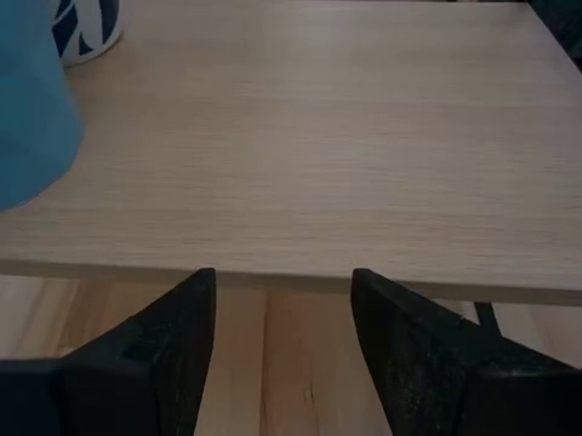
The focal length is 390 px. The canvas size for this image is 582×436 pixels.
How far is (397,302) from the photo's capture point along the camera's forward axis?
0.277ft

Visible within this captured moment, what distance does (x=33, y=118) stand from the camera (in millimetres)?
129

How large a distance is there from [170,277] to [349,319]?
175mm

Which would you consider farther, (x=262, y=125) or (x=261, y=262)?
(x=262, y=125)

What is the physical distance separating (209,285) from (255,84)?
0.433 feet

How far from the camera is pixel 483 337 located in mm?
71

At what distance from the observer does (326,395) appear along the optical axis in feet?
0.81

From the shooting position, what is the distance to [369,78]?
203mm

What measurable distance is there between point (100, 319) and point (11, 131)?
0.585 feet

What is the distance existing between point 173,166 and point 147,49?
9.6 cm

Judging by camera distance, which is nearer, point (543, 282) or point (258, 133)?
point (543, 282)

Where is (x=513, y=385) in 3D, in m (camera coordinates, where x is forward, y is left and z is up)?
(0.053, -0.029, -0.022)

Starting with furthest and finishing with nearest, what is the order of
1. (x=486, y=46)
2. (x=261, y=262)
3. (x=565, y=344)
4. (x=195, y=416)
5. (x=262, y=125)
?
(x=565, y=344) > (x=486, y=46) > (x=262, y=125) > (x=261, y=262) > (x=195, y=416)

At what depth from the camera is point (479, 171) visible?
166 millimetres

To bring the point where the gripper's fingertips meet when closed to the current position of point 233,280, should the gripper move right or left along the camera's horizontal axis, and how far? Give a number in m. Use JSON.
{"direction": "left", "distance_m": 0.020}

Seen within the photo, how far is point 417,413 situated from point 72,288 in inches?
10.78

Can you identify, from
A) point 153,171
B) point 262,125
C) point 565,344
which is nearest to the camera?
point 153,171

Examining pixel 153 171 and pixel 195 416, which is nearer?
pixel 195 416

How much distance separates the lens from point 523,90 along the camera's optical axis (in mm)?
202

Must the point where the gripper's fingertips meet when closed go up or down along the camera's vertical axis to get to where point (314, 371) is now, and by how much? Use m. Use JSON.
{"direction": "down", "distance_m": 0.079}

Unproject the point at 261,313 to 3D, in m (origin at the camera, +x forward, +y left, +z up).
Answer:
(0.276, 0.022, -0.067)

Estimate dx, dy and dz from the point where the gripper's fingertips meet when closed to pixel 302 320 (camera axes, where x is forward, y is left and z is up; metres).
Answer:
(0.166, -0.008, -0.051)

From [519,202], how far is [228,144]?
11.7 centimetres

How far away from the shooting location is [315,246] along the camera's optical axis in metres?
0.14

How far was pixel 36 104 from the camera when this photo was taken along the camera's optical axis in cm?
12.9

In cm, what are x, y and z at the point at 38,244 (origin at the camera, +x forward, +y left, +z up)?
(13.1, 9.0, -0.9)

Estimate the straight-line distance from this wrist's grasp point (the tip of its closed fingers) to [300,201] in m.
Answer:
0.05
